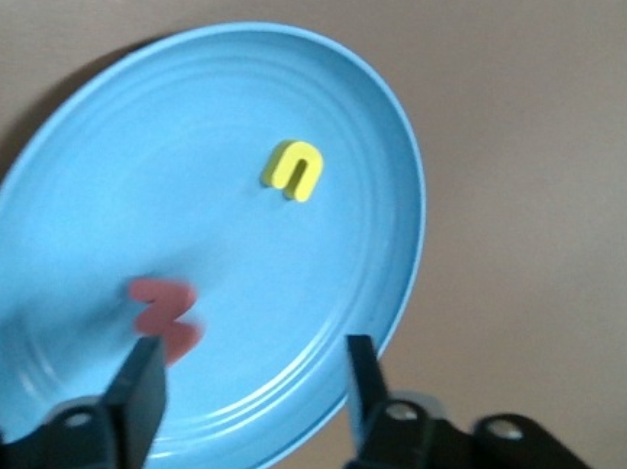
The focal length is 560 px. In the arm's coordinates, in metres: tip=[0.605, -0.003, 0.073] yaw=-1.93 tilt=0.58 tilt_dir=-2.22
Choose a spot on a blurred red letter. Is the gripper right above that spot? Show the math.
Blurred red letter: pixel (162, 313)
Going straight down, the gripper lands at: (165, 264)
Gap right in the picture ≈ -0.006 m
Gap up in the picture ≈ -0.015 m
Picture right, in the arm's axes = (cos(yaw), sin(yaw)) = (cos(-1.93), sin(-1.93)) = (-0.352, -0.936)
Picture up, in the arm's axes = (-sin(yaw), cos(yaw)) = (0.936, -0.352)
Move = gap right · picture right + gap up · picture up = -0.006 · (-0.352, -0.936) + (-0.015) · (0.936, -0.352) = (-0.012, 0.011) m
Target = tip + move = (0.605, -0.003) + (-0.012, 0.011) = (0.593, 0.008) m
Distance to move = √((-0.012)² + 0.011²) = 0.016 m
Lined up (within 0.02 m)? 0.016 < 0.02, so yes
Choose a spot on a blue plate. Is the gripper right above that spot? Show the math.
Blue plate: pixel (74, 242)
Going straight down, the gripper lands at: (165, 264)
Gap right in the picture ≈ -0.034 m
Gap up in the picture ≈ 0.019 m
Picture right, in the arm's axes = (cos(yaw), sin(yaw)) = (cos(-1.93), sin(-1.93)) = (-0.352, -0.936)
Picture up, in the arm's axes = (-sin(yaw), cos(yaw)) = (0.936, -0.352)
Move = gap right · picture right + gap up · picture up = -0.034 · (-0.352, -0.936) + 0.019 · (0.936, -0.352) = (0.030, 0.025) m
Target = tip + move = (0.605, -0.003) + (0.030, 0.025) = (0.635, 0.022) m
Distance to move = √(0.030² + 0.025²) = 0.039 m
Lined up (within 0.02 m)? 0.039 ≥ 0.02, so no
